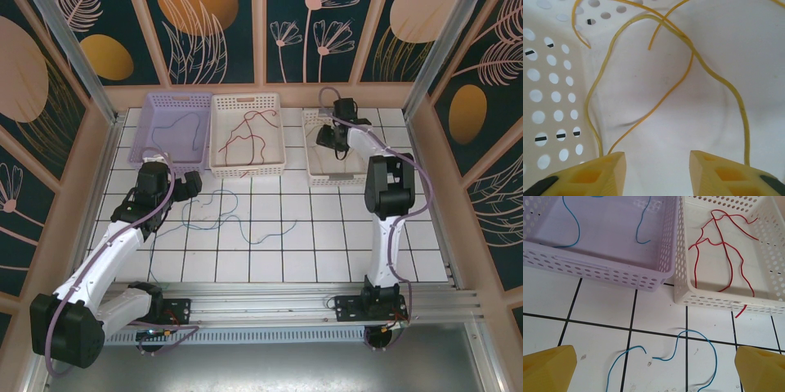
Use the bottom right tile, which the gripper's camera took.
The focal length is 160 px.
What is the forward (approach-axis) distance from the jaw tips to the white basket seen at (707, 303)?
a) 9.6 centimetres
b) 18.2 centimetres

b) 18.2 centimetres

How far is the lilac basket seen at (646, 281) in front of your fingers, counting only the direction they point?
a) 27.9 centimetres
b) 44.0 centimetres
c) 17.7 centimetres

c) 17.7 centimetres

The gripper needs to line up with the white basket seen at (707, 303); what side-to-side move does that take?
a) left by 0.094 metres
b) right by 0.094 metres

b) right by 0.094 metres

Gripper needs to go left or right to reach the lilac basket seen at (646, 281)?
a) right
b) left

b) left

